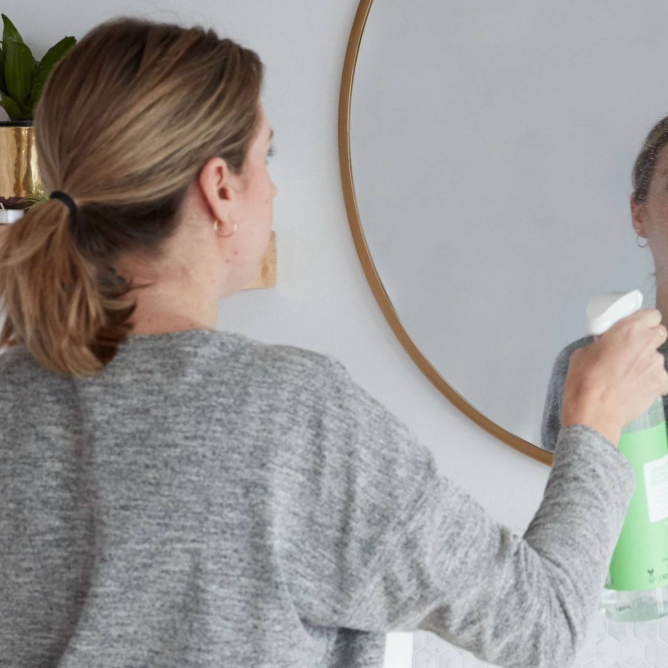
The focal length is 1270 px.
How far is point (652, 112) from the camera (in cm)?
171.5
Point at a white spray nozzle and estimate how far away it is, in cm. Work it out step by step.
Position in the image: (610, 310)
Edges: (587, 324), (641, 293)
Span in the image = sqrt((641 - 587)^2 + (324 - 293)^2) = 62 px
Actual span ≈ 6.6 cm
Depth = focal length * actual span / span in the image = 1270 * 6.6 / 62 = 135.2 cm
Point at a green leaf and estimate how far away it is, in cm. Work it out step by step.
Position in the image: (18, 70)
Edges: (16, 41), (20, 104)
Span in the image = sqrt((20 - 16)^2 + (104 - 41)^2) = 63 px
Actual span ≈ 8.9 cm
Depth = focal length * actual span / span in the image = 1270 * 8.9 / 63 = 179.4 cm
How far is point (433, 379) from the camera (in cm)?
183.4
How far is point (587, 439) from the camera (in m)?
1.24
